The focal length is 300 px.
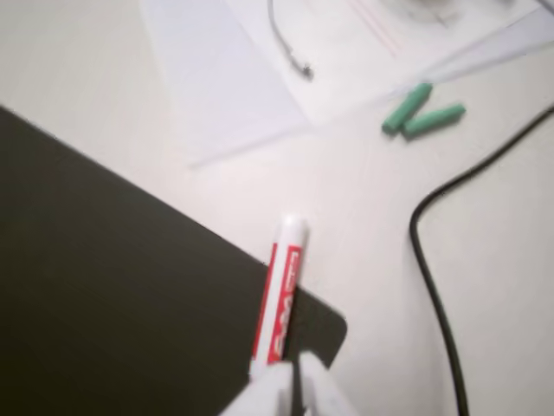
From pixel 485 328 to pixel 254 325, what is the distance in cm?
13.1

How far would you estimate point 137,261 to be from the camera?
0.191 m

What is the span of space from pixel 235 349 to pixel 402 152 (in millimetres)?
157

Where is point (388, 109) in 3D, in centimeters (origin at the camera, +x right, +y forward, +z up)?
(7.3, 19.4, 6.6)

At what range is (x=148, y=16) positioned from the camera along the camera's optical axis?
0.717ft

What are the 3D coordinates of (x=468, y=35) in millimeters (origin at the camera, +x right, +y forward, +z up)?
(128, 197, 117)

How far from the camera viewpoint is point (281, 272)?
0.164 metres

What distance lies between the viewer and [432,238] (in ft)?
0.592

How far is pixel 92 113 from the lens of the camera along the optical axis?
21.6 centimetres

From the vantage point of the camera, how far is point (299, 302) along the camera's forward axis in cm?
17.8

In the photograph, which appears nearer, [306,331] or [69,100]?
[306,331]

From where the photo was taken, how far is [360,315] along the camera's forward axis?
0.177 metres

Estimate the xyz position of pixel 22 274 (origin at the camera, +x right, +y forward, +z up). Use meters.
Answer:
(-0.162, 0.191, -0.040)

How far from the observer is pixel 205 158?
0.202 meters

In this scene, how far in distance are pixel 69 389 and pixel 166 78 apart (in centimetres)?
20.7

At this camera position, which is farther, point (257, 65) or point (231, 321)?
point (257, 65)

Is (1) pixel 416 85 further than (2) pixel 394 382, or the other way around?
(1) pixel 416 85

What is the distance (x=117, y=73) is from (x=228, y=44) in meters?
0.082

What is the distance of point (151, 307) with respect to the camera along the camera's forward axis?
0.185 metres

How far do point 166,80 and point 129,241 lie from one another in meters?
0.114

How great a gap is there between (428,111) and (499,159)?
5.2 cm
